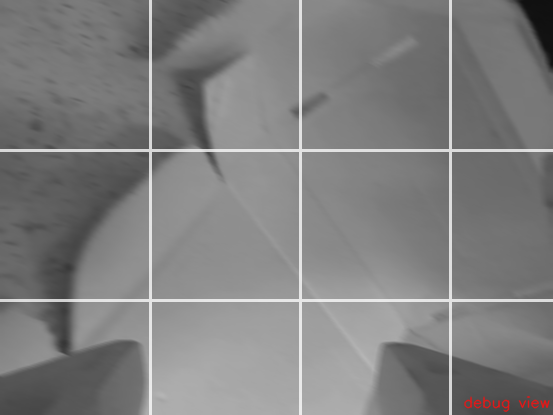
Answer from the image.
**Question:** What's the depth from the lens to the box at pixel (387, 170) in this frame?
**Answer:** 23.1 cm

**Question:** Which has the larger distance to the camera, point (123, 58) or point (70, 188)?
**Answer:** point (123, 58)

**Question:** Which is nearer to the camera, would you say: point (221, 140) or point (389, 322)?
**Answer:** point (221, 140)

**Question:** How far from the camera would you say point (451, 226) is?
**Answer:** 23.5 cm

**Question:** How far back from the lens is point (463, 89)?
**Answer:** 19.6 cm

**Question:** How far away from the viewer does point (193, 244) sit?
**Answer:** 20.3 cm

